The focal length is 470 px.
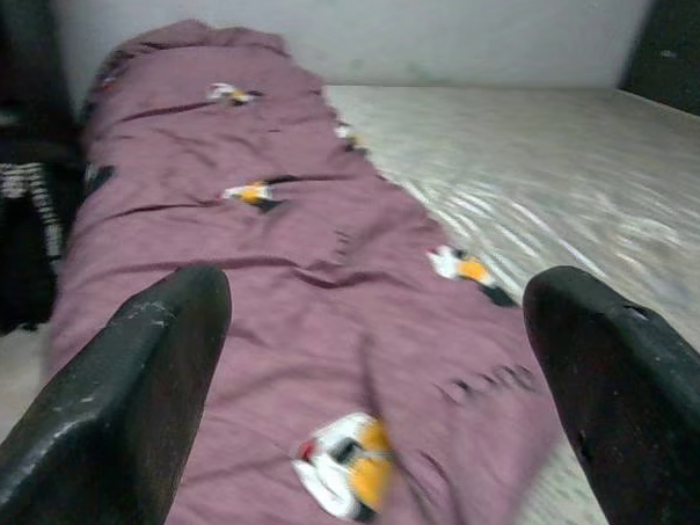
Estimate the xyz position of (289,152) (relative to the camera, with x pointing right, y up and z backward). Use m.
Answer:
(-0.105, 0.189, -0.809)

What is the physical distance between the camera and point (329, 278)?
515 mm

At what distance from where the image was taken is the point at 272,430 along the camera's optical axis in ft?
1.173

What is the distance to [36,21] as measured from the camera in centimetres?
91.8

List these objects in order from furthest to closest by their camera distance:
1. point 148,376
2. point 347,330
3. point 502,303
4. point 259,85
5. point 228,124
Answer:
point 259,85, point 228,124, point 502,303, point 347,330, point 148,376

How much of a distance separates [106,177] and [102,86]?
0.494 meters

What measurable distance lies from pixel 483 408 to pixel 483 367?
45 millimetres

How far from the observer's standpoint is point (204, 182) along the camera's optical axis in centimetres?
70.1

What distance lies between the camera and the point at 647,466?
64mm

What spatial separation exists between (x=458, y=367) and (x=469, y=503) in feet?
0.390

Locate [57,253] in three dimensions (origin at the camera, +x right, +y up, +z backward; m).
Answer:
(-0.575, 0.018, -0.917)

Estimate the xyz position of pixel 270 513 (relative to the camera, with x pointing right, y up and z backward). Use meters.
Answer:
(-0.052, -0.164, -0.304)

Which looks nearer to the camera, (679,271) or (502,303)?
(502,303)

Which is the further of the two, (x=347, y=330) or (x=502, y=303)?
(x=502, y=303)

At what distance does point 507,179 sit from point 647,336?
0.862m

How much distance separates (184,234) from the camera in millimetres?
582

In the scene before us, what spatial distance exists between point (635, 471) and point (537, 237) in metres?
0.678

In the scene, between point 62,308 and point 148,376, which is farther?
point 62,308

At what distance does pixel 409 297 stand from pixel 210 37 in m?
0.961

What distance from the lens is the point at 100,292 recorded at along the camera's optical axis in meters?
0.483

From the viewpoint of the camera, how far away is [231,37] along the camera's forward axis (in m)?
1.173

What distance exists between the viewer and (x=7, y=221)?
34.06 inches

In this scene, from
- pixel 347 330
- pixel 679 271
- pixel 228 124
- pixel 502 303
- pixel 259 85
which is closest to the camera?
pixel 347 330
